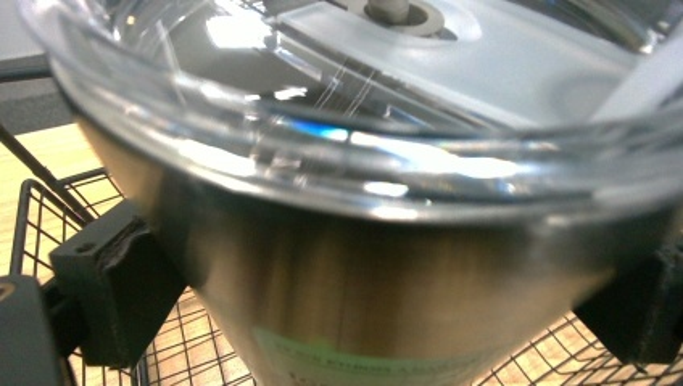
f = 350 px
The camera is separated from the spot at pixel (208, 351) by 168 mm.
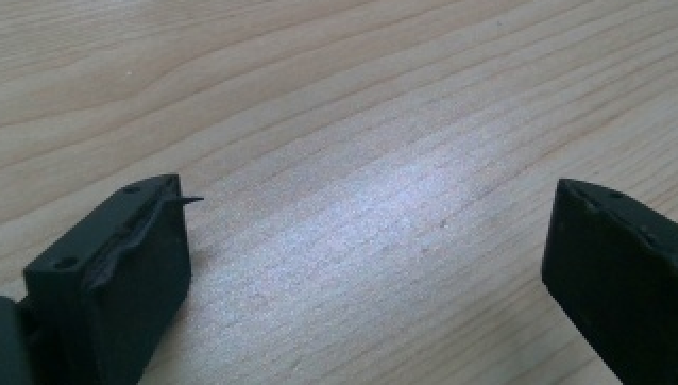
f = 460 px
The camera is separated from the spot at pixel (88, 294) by 61 mm.
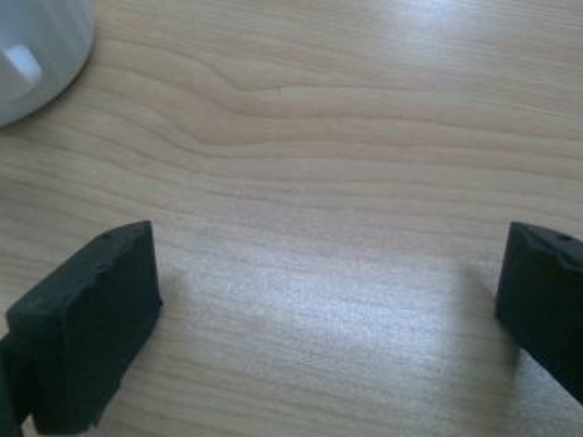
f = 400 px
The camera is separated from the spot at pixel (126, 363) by 75 mm.
